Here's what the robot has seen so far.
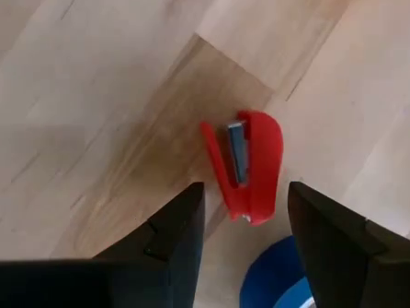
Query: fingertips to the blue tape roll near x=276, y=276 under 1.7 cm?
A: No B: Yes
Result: A
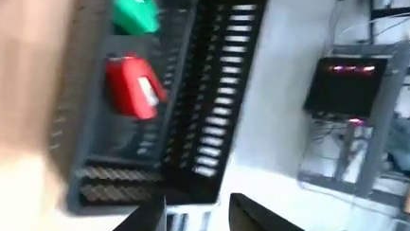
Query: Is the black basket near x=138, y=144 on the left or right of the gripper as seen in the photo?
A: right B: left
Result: B
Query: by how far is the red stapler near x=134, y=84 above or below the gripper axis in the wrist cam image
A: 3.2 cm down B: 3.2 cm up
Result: B
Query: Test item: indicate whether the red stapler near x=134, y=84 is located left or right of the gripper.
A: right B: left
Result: B
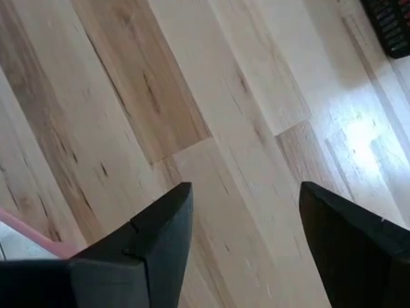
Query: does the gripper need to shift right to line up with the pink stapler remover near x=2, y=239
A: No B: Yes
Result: A
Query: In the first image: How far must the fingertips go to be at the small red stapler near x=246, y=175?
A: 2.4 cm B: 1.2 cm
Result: B
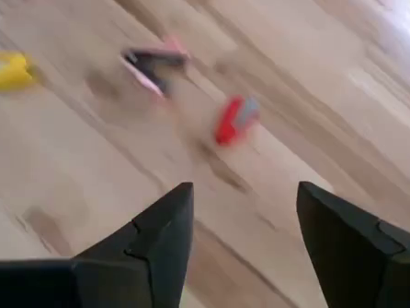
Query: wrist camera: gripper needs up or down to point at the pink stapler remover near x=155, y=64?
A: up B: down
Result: A
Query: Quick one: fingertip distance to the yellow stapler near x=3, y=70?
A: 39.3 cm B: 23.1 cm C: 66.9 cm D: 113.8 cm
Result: B
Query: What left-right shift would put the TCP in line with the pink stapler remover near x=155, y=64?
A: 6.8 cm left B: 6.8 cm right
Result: A
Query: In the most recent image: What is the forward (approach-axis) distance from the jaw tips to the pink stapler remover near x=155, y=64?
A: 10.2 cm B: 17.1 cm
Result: B
